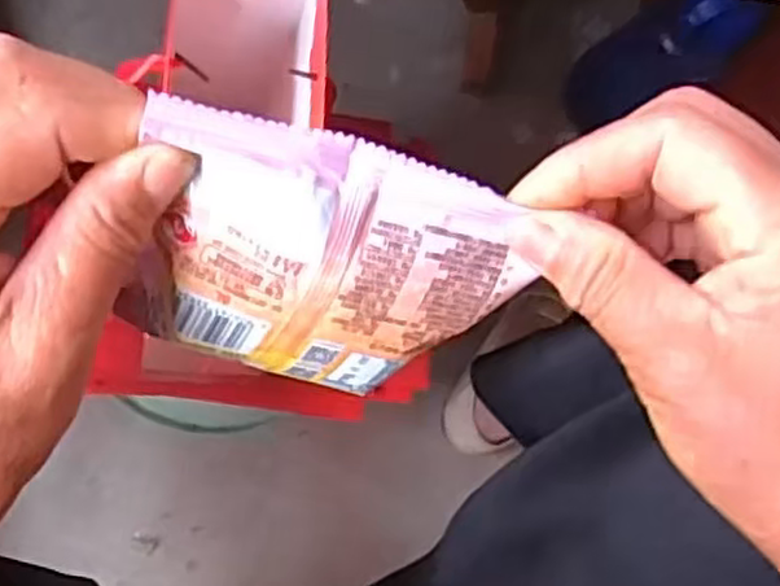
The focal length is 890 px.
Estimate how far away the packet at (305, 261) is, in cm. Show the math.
Edge pixels: (140, 136), (526, 232)
True span: about 11.0 cm
Apparent span = sqrt((526 - 140)^2 + (232 - 136)^2) = 398 px
Distance = focal length * true span / apparent span = 890 * 11.0 / 398 = 24.6 cm
